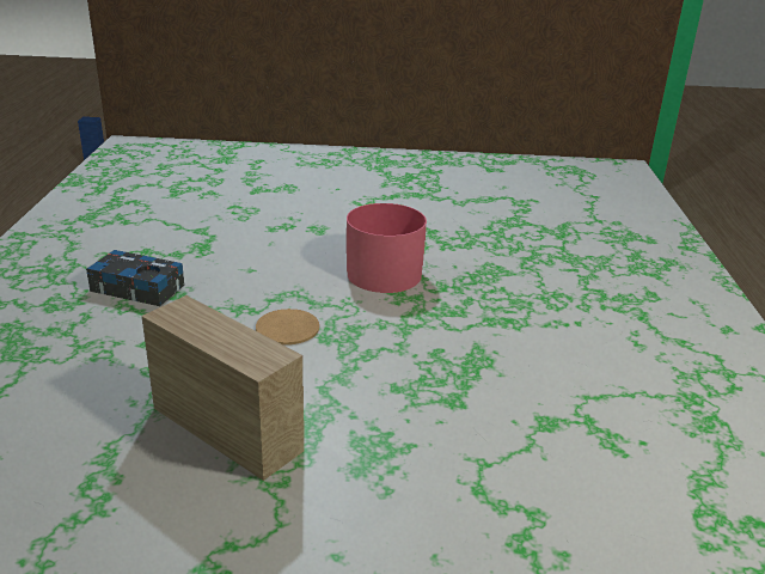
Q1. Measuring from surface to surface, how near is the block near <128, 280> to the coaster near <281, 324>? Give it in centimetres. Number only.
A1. 15

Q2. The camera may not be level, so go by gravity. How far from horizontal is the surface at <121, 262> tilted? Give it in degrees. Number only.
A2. 1

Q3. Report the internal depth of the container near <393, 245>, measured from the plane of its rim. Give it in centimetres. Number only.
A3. 9

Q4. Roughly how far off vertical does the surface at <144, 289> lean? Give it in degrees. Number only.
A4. 0

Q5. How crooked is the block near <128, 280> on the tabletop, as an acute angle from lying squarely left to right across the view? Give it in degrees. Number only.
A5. 18

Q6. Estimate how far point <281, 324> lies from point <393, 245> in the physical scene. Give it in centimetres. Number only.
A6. 20

